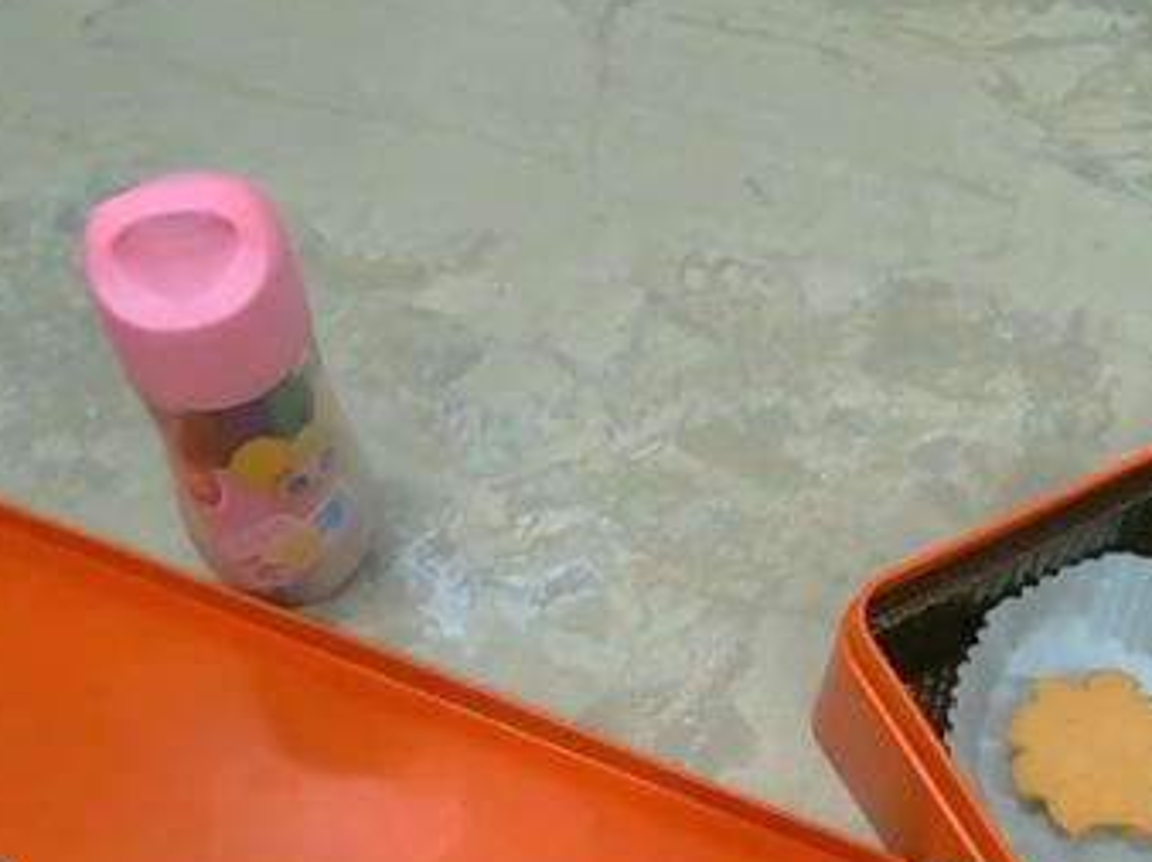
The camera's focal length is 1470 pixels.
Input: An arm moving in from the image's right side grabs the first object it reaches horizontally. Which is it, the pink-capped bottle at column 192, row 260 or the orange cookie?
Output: the orange cookie
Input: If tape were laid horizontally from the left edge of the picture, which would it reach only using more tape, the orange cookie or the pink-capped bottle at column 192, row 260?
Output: the orange cookie
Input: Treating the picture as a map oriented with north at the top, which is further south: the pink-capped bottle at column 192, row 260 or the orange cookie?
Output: the orange cookie
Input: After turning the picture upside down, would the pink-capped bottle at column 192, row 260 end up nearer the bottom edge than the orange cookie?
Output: yes
